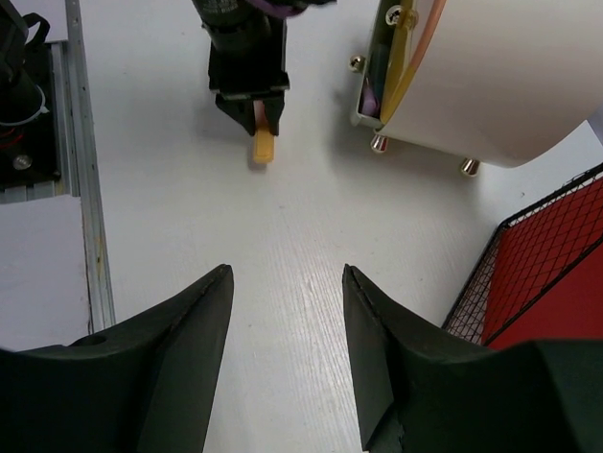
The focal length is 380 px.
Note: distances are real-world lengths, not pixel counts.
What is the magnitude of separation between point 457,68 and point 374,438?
32.0cm

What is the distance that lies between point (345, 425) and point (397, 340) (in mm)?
350

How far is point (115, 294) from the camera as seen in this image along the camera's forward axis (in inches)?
15.63

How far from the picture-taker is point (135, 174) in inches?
17.73

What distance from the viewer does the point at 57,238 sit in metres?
0.409

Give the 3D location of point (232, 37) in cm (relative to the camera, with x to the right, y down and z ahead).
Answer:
(-6.0, -16.4, 32.8)

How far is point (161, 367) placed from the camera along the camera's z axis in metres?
0.074

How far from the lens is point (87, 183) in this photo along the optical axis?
0.438m

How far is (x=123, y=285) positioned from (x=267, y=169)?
0.703 feet

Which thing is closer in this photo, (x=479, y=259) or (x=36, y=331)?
(x=36, y=331)

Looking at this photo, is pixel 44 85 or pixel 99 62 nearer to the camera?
pixel 44 85

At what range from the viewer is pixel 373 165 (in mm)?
495

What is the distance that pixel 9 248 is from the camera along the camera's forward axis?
1.310 ft

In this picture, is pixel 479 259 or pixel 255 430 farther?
pixel 479 259

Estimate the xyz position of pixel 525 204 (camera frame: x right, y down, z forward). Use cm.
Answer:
(30.2, -2.9, 50.1)

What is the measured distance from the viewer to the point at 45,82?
47.5cm

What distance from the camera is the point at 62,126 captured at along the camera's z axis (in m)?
0.460

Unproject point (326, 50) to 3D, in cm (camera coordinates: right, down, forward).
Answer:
(3.7, -26.1, 56.0)

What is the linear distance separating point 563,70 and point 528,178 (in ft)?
0.773

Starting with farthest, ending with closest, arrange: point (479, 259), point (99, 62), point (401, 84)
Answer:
point (99, 62) > point (479, 259) > point (401, 84)

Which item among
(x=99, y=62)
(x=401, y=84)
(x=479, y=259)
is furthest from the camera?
(x=99, y=62)

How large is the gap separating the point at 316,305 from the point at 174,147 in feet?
0.857

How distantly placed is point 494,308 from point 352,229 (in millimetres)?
183
